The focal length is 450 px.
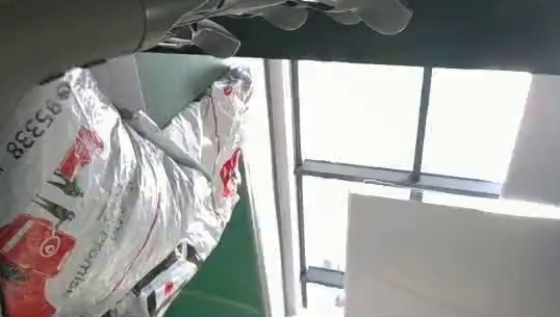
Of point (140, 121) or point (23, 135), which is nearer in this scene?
point (23, 135)

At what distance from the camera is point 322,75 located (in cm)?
282.8

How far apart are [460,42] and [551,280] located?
2.929 meters

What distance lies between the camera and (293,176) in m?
3.278

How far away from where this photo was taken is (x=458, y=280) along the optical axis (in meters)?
2.941

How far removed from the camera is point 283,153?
3.132 m

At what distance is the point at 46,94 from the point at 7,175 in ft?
0.210

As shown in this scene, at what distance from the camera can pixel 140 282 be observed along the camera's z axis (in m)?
0.556

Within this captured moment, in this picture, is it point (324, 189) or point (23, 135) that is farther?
point (324, 189)

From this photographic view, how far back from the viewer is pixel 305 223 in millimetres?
3652

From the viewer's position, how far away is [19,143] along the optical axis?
1.012 feet

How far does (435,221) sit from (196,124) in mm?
2459

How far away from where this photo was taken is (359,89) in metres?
2.772

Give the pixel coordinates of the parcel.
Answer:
(94,205)

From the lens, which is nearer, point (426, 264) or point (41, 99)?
point (41, 99)

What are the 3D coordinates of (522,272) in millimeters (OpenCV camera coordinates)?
(1482, 701, 2697)

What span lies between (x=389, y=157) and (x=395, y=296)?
1.050m

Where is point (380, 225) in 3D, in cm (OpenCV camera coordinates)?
(67.1, 44.1, 297.6)
